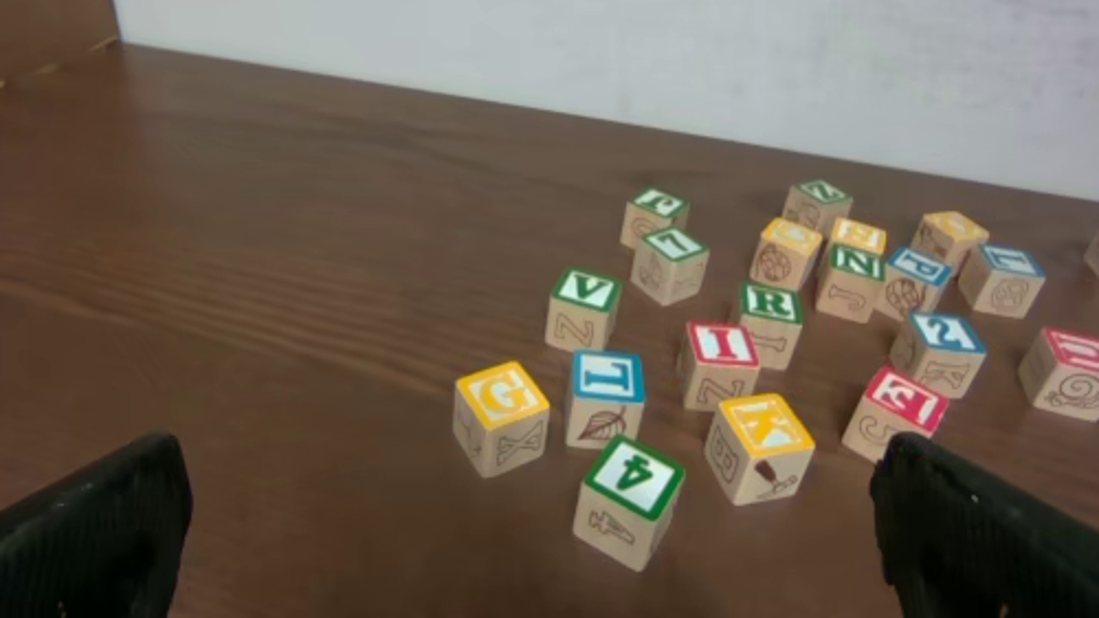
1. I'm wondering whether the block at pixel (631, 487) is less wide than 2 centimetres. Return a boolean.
False
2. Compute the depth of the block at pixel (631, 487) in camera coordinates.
25.9 centimetres
